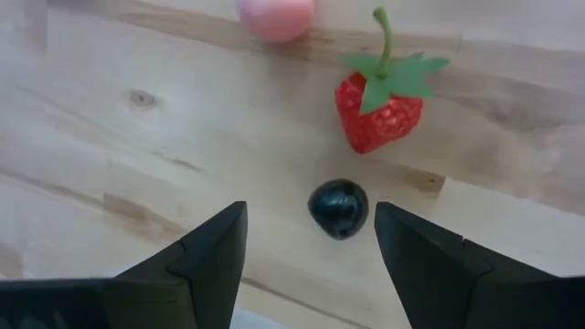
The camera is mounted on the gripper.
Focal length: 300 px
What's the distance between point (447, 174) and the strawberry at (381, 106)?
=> about 5.1 cm
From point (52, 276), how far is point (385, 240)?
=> about 23.6 cm
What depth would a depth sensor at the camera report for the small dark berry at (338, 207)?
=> about 12.5 cm
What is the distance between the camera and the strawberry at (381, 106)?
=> about 10.0 cm
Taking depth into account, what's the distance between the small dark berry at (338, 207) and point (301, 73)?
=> about 6.3 cm
